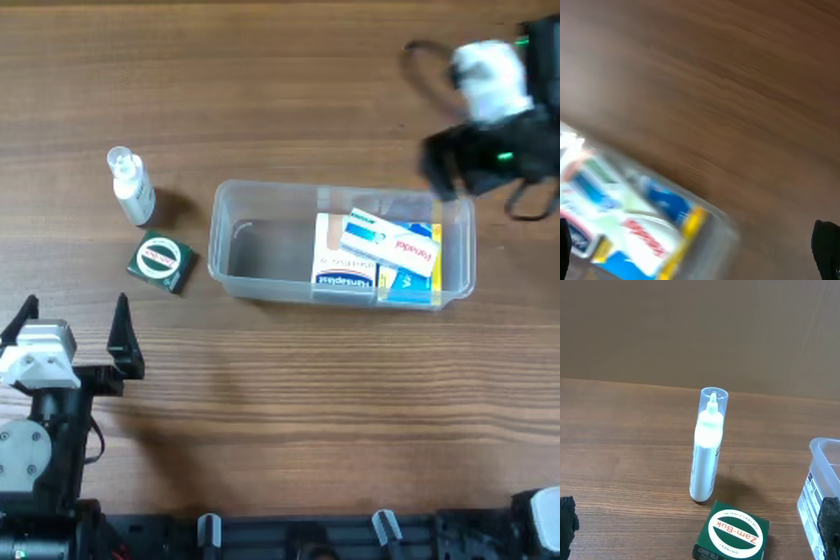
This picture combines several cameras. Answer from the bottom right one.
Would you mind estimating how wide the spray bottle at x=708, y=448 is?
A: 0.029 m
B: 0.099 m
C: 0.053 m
A
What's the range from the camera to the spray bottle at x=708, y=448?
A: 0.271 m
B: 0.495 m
A
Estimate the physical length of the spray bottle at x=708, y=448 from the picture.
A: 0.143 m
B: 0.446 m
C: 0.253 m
A
